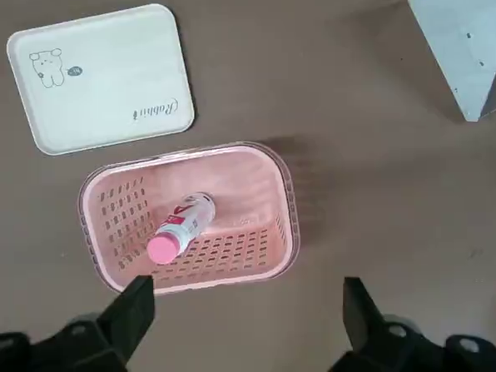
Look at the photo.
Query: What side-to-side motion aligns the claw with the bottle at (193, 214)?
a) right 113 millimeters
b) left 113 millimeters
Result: b
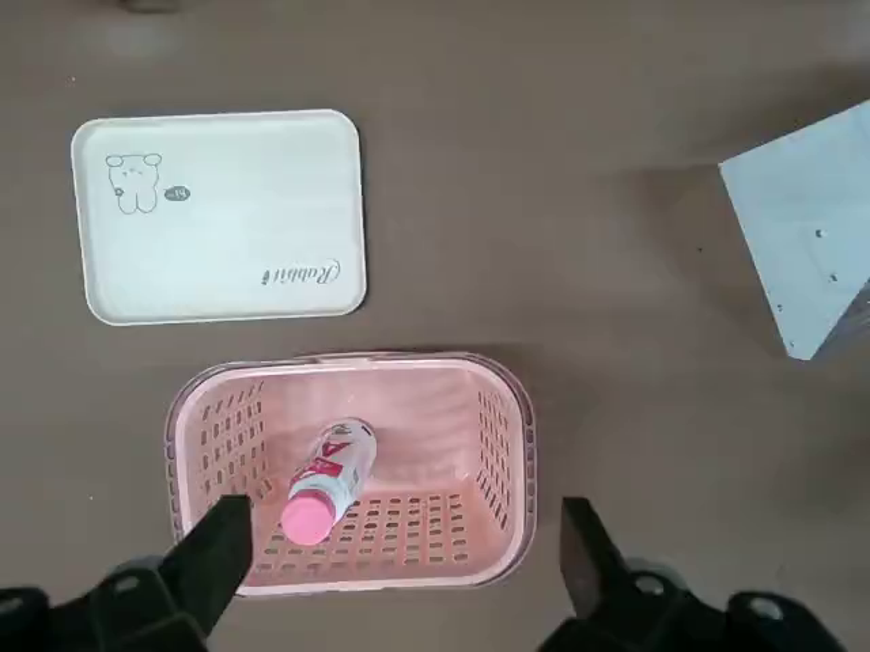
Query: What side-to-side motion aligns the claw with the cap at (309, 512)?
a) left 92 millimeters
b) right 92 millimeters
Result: a
